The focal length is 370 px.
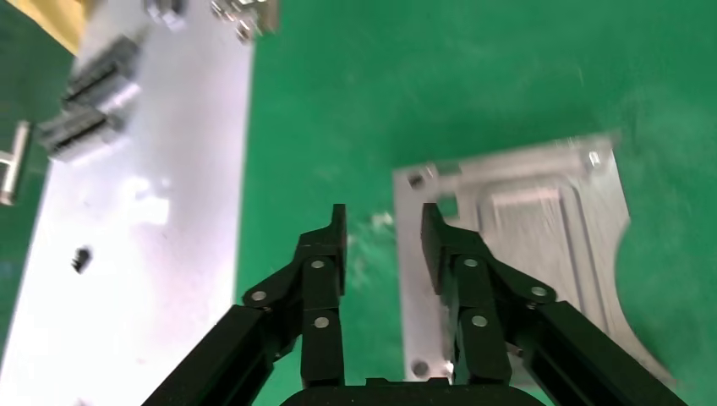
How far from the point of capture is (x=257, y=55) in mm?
292

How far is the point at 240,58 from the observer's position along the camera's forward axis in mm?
463

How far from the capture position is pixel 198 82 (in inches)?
18.87

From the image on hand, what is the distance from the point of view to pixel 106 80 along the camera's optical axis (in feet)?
1.749

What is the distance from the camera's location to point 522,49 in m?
0.212

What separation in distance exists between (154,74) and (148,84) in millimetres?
17

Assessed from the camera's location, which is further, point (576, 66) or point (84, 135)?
point (84, 135)

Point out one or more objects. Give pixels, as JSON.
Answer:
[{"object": "plate", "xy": [524, 255]}]

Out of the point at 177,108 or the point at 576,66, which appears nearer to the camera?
the point at 576,66

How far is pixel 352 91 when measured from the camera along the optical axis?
247mm

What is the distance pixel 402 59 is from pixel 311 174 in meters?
0.096

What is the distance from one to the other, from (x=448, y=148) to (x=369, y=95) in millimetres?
67

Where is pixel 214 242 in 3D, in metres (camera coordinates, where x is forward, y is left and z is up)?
(0.398, 0.157, -0.038)

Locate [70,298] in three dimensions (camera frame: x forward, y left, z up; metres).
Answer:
(0.458, 0.363, -0.114)

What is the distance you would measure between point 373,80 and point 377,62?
0.047 feet

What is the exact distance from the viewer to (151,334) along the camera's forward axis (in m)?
0.395

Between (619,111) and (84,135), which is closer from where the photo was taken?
(619,111)

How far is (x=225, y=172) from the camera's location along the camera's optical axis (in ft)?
1.378
